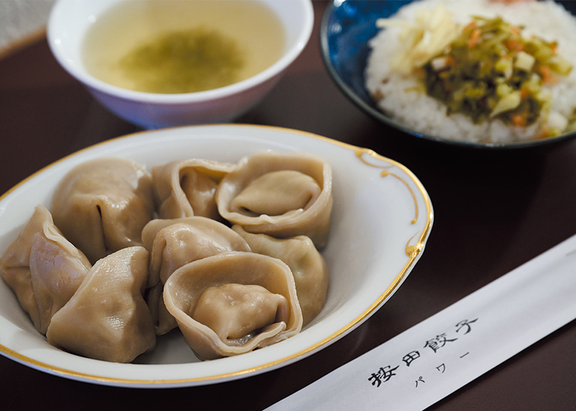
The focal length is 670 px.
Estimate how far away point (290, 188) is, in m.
0.259
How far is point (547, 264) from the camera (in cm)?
26.2
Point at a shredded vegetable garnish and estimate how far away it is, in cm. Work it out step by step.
Pixel: (422, 38)
Endpoints: (391, 62), (452, 18)
Apparent span = sqrt((452 - 391)^2 + (62 - 18)^2) = 75 px
Actual span ≈ 3.7 cm
Distance = focal length * actual span / apparent span = 670 * 3.7 / 75 = 33.1 cm
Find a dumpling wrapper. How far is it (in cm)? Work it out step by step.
Pixel: (239, 275)
Endpoints: (165, 302), (297, 299)
Apparent span = sqrt((297 - 165)^2 + (302 - 299)^2) = 132 px
Actual span ≈ 4.5 cm
Distance = focal length * actual span / apparent span = 670 * 4.5 / 132 = 22.8 cm
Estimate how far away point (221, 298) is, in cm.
22.8
